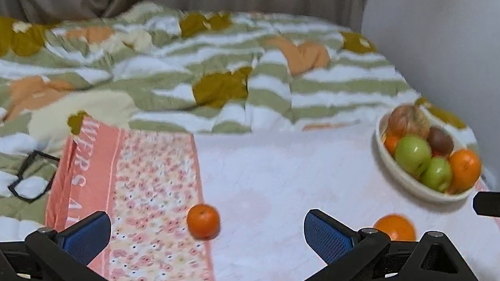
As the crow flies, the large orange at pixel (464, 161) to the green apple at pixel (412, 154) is 4.0 inches.
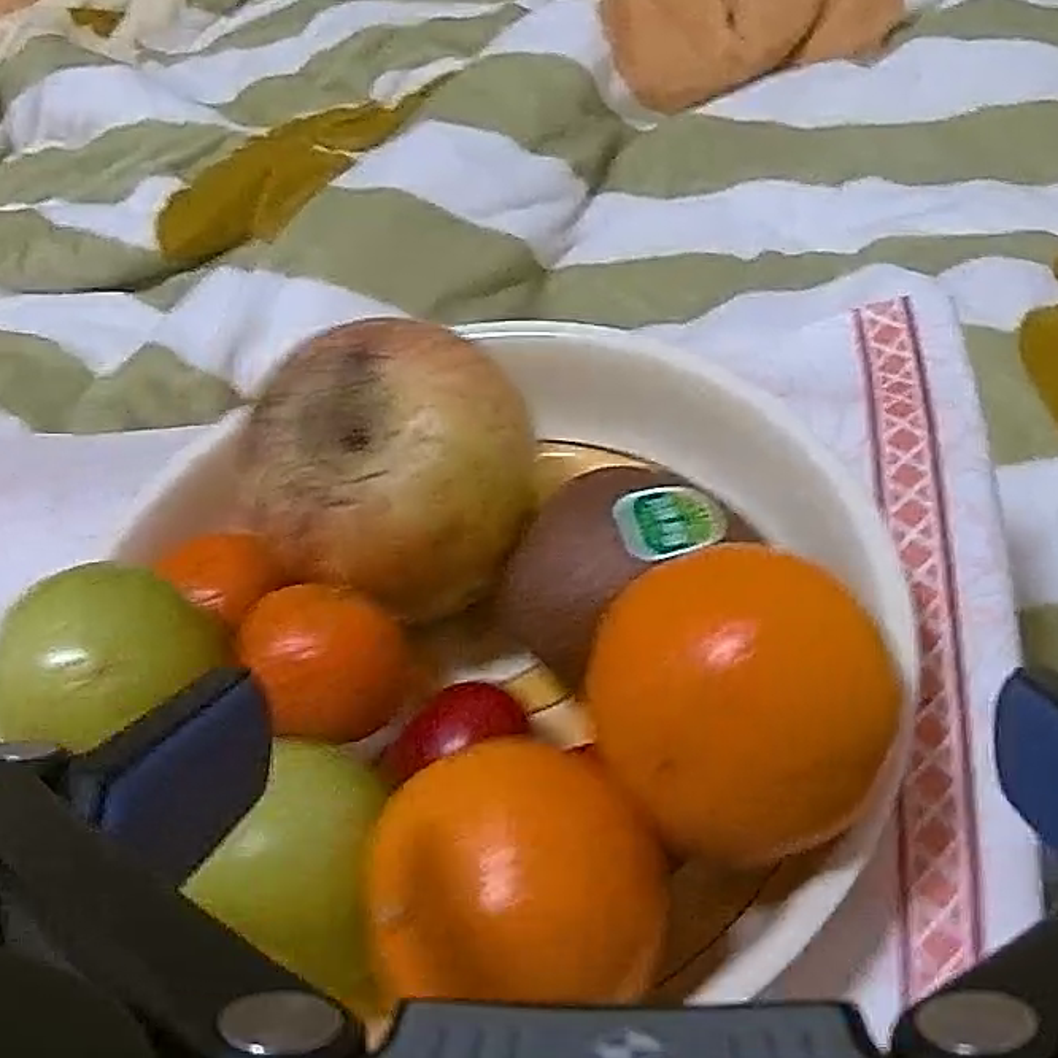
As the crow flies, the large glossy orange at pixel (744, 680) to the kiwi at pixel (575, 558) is 2.6 inches.
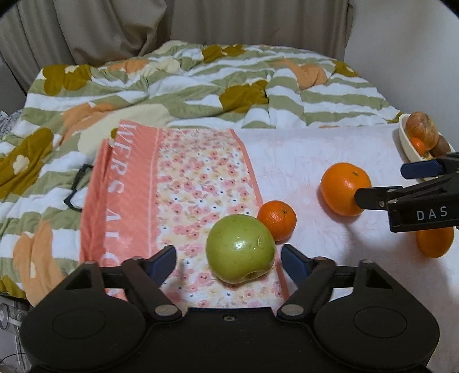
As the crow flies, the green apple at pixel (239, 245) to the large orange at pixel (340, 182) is 4.7 inches.
